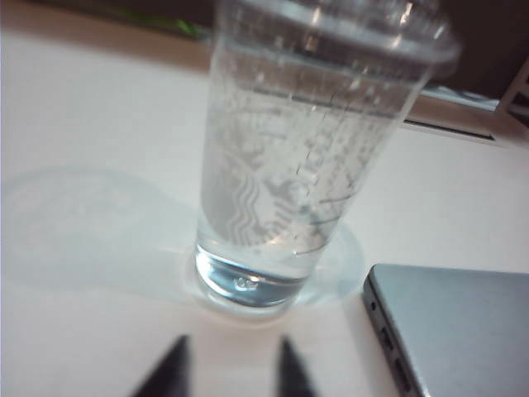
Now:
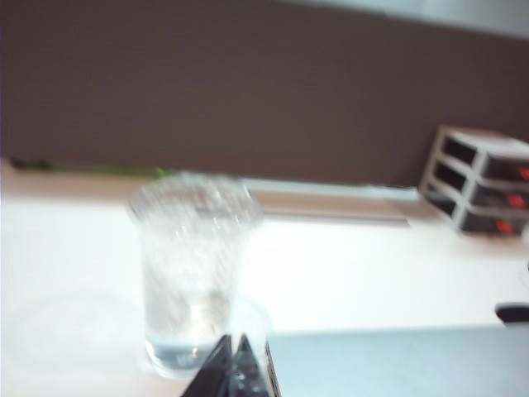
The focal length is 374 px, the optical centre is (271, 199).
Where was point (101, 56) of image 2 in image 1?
out of view
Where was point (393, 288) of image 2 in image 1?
[499, 215]
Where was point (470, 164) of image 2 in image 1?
out of view
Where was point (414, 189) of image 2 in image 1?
[496, 100]
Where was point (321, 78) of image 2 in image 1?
out of view
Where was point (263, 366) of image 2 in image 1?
[364, 307]
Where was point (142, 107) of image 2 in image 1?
out of view
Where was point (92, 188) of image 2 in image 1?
[98, 39]
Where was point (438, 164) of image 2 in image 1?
out of view
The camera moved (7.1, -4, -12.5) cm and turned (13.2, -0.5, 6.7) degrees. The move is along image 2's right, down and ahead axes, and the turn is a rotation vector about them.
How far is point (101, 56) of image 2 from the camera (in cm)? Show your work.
In image 1: out of view, so can't triangulate
Depth by eye ~ 58.3 cm
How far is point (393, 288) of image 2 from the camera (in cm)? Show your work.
In image 1: (499, 215)
Lens distortion: small
Corrected for the turn = (499, 215) rotated by (-13.2, 0.5, -6.7) degrees = (516, 275)
Disparity in x = 516 - 393 = 123 px
Pixels from centre = 516 - 271 = 245 px
Depth = (focal length * move right - pixels from centre * move ahead) / disparity = (374 * 7.1 - 245 * (-12.5)) / 123 = (2655.4 - (-3062.5)) / 123 = 5717.9 / 123 = 46.5 cm
